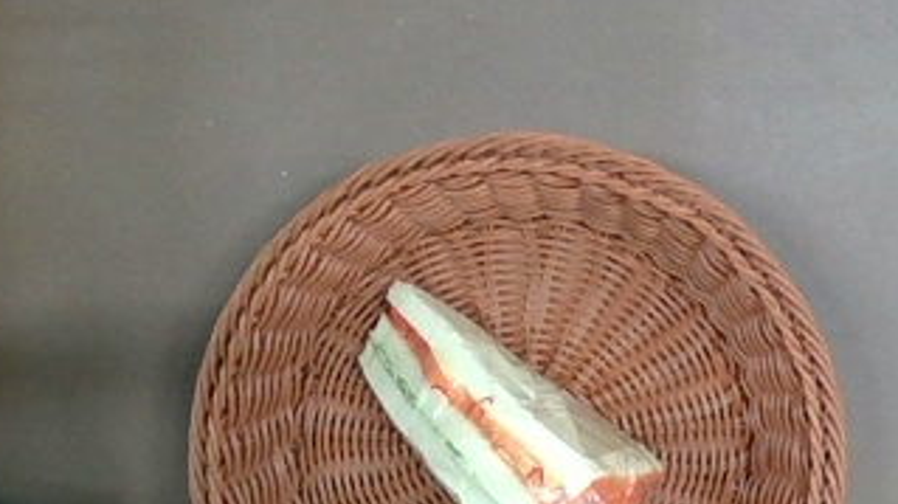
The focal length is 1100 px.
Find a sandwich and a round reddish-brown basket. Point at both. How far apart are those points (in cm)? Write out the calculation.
Sandwich: at (505, 429), depth: about 45.1 cm
Round reddish-brown basket: at (280, 499), depth: about 50.7 cm
Difference in the image plane: about 11.6 cm
Depth difference = 50.7 - 45.1 = 5.6 cm
Straight-line distance = sqrt(difference in the image plane^2 + depth difference^2) = sqrt(11.6^2 + 5.6^2) = 12.9 cm
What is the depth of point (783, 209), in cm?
53.2
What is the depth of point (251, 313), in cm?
47.6
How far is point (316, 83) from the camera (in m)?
0.521
